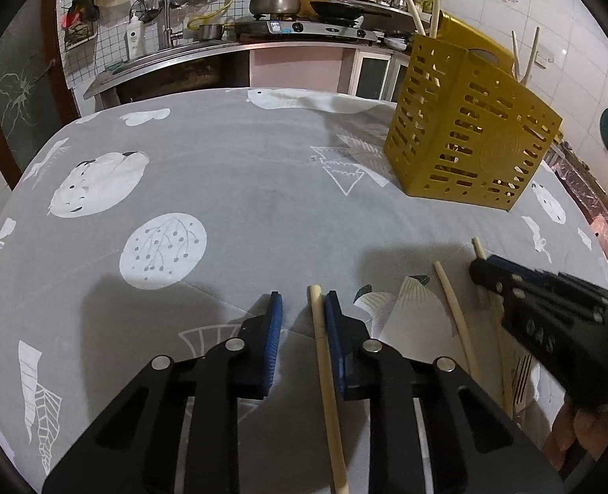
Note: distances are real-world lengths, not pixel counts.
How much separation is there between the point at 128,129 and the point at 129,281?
21.8cm

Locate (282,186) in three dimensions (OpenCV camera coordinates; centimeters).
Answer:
(-1.5, -4.4, 17.5)

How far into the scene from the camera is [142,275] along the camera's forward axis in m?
0.122

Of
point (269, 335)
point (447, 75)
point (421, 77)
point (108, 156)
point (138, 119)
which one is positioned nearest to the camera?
point (269, 335)

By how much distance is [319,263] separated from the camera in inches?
5.60

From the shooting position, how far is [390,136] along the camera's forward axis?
213 mm

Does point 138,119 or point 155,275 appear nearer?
point 155,275

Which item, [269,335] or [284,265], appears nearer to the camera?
[269,335]

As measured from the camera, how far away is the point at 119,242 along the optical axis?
13.2 centimetres

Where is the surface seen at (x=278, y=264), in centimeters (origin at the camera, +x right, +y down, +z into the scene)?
(-1.4, 1.0, 13.9)

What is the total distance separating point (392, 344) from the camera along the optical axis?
117mm

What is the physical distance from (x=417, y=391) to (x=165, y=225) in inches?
6.49

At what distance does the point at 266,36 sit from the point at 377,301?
1111 millimetres

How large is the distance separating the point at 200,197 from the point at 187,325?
0.301ft

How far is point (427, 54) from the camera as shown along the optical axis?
0.126 meters

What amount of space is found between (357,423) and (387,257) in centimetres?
10.1

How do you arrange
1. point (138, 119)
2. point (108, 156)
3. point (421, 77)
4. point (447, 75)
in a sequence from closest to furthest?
point (447, 75), point (421, 77), point (108, 156), point (138, 119)

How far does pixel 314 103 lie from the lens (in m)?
0.263

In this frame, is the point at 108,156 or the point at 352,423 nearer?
the point at 352,423

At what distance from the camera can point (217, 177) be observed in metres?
0.175

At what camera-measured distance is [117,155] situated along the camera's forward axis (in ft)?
0.605

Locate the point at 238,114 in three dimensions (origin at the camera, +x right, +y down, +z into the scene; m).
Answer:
(-0.073, -0.147, 0.236)

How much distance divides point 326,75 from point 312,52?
18.5 centimetres
